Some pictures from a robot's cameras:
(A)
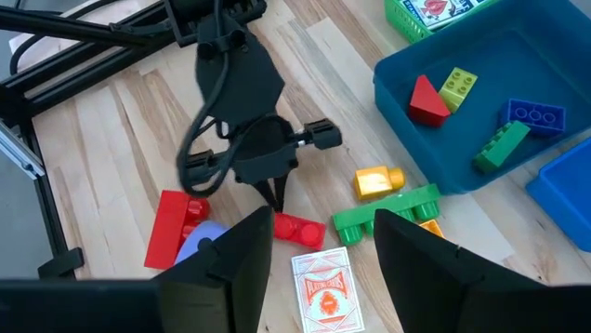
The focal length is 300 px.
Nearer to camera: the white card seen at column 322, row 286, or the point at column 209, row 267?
point at column 209, row 267
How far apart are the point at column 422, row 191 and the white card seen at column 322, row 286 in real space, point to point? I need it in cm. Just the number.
16
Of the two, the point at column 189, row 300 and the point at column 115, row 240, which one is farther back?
point at column 115, row 240
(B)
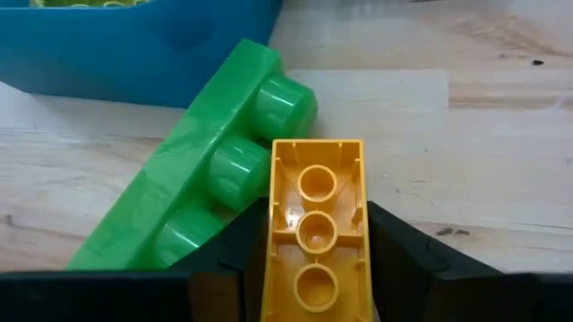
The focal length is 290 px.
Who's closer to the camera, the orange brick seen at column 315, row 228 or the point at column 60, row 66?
orange brick seen at column 315, row 228
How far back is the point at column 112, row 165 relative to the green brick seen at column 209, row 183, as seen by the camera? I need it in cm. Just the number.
4
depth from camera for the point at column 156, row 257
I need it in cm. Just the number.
9
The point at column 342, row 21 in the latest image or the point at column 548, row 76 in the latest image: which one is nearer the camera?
point at column 548, row 76 in the latest image
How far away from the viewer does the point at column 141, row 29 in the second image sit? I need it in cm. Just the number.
10
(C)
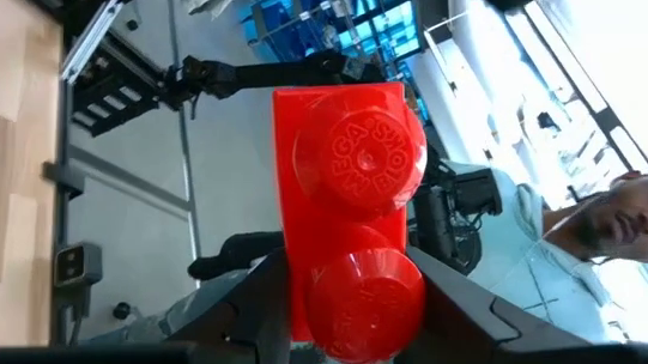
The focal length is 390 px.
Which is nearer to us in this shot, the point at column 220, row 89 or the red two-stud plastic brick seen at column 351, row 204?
red two-stud plastic brick seen at column 351, row 204
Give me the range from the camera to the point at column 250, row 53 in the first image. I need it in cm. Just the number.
22
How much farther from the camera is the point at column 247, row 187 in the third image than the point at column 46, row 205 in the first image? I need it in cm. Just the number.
276
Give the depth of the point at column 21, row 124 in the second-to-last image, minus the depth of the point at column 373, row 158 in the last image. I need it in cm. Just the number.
9
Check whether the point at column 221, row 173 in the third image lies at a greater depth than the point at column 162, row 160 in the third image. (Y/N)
Y
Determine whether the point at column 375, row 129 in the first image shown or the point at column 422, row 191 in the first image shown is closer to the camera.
point at column 422, row 191 in the first image shown
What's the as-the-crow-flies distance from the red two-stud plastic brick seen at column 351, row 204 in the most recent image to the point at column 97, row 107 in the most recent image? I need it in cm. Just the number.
85
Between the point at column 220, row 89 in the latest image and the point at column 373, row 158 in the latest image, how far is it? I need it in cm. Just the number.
79
